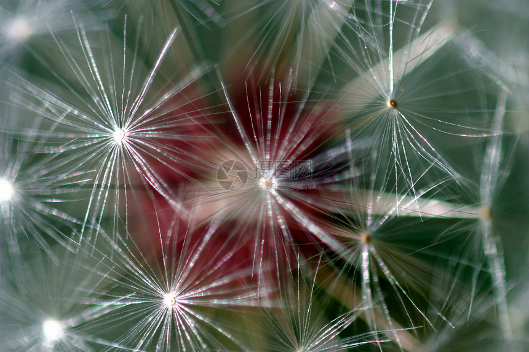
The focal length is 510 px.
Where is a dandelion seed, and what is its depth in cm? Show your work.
Location: (120, 124)
Endpoints: (77, 28), (170, 205)
Span in pixels = sqrt((170 - 77)^2 + (205 - 28)^2) = 200 px
True span: about 1.2 cm
Depth = focal length * true span / span in pixels = 510 * 1.2 / 200 = 3.1 cm
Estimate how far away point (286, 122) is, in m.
0.030
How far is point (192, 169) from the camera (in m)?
0.030
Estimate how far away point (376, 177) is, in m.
0.030
